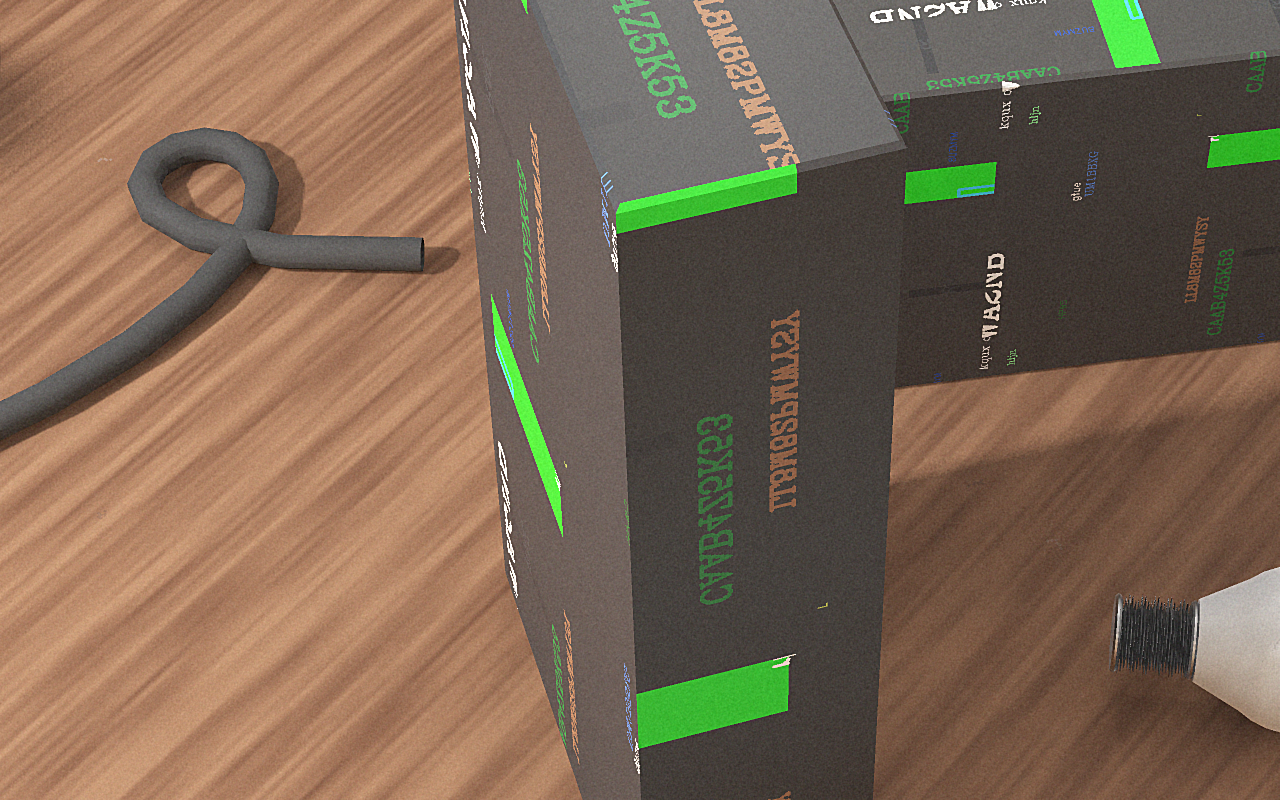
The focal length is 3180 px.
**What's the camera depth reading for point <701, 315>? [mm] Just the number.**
395

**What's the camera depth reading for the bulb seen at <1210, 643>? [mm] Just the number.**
531

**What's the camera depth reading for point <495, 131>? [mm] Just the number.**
457

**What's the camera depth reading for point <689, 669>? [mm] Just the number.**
449

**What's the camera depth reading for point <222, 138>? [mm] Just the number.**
637

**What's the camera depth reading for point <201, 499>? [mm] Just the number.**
584

